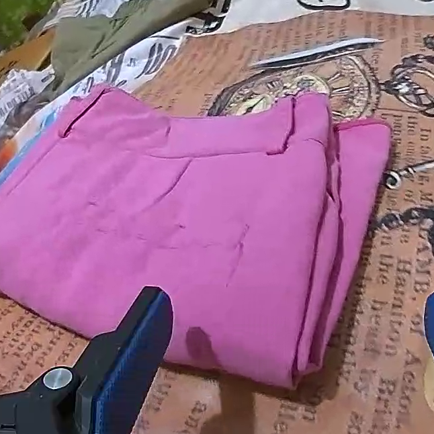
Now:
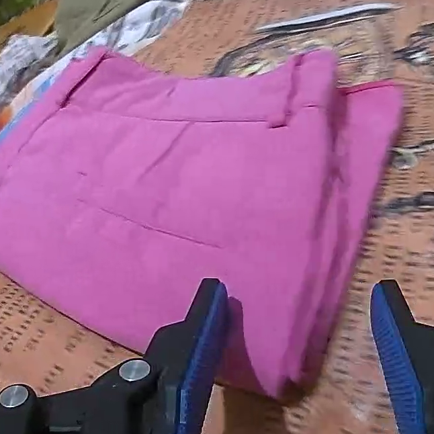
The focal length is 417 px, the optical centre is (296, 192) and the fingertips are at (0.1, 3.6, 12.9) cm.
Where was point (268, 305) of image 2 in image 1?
[280, 309]
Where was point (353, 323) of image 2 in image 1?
[356, 322]
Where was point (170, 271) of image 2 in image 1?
[178, 288]
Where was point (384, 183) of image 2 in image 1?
[375, 204]
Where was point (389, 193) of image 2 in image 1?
[379, 211]
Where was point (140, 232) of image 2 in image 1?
[148, 255]
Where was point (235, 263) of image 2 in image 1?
[239, 275]
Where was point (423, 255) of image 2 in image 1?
[412, 262]
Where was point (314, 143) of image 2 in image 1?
[313, 172]
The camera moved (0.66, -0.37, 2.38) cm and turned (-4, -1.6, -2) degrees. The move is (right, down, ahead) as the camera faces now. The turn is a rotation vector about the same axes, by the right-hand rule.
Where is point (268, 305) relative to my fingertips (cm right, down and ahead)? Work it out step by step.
Same point in image 1: (280, 309)
Lens distortion: small
Corrected for the turn = (280, 309) rotated by (4, 1.6, 2) degrees = (288, 278)
Shift in y = 278 - 305 = -27 px
Pixels from centre = 278 - 192 = 86 px
Depth = (focal length * move down - pixels from centre * move ahead) / shift = (417 * (-0.37) - 86 * 2.38) / (-27) = (-154.29 - 204.68) / (-27) = -358.97 / (-27) = 13.3 cm
Right of the camera = (x - centre x) * depth / focal length = (268 - 296) * 13.3 / 417 = -0.9 cm
Down from the camera = (y - centre y) * depth / focal length = (305 - 192) * 13.3 / 417 = 3.6 cm
From the fingertips = (right, down, depth) - fingertips = (-0.9, 3.6, 13.3) - (0.1, 3.6, 12.9) = (-1.0, 0.0, 0.4) cm
Between the fingers? yes
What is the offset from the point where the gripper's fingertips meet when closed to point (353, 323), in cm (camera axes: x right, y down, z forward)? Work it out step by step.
Same point in image 1: (356, 322)
Lens distortion: small
Corrected for the turn = (356, 322) rotated by (4, 1.6, 2) degrees = (363, 293)
Shift in y = 293 - 323 = -30 px
Pixels from centre = 293 - 192 = 101 px
Depth = (focal length * move down - pixels from centre * move ahead) / shift = (417 * (-0.37) - 101 * 2.38) / (-30) = (-154.29 - 240.38) / (-30) = -394.67 / (-30) = 13.2 cm
Right of the camera ≈ 1.9 cm
Down from the camera ≈ 4.3 cm
From the fingertips = (right, down, depth) - fingertips = (1.9, 4.3, 13.2) - (0.1, 3.6, 12.9) = (1.8, 0.7, 0.3) cm
Between the fingers? yes
